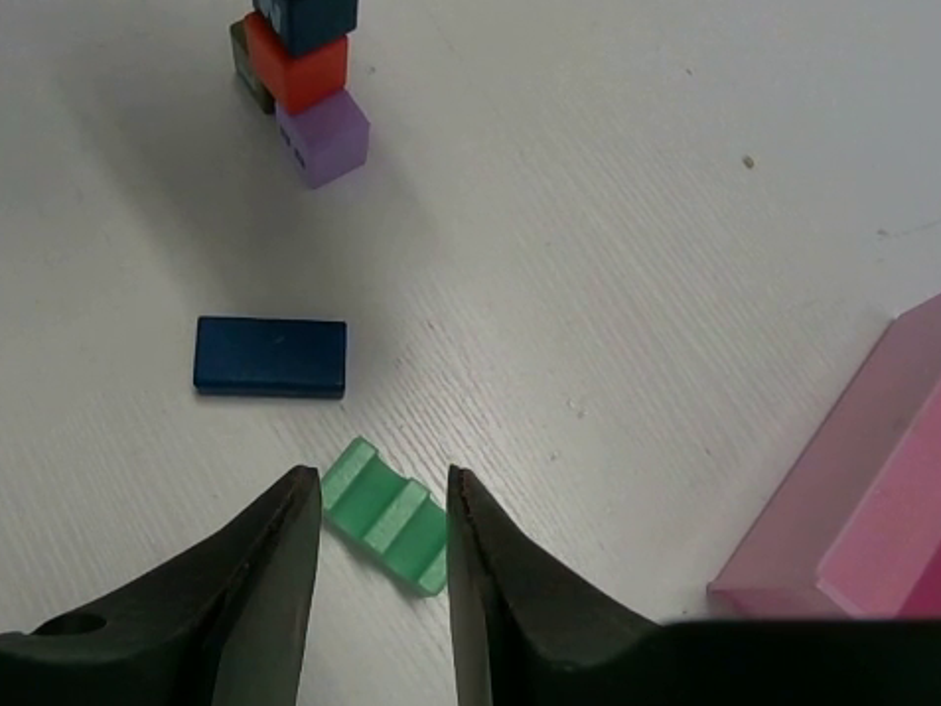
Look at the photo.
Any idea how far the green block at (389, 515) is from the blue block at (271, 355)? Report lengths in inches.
roughly 3.2 inches

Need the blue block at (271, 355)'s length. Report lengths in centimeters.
roughly 5.9 centimeters

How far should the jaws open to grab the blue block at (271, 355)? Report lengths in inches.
roughly 1.2 inches

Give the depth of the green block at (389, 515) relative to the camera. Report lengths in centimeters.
roughly 28.4 centimeters

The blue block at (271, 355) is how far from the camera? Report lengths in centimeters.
roughly 30.9 centimeters

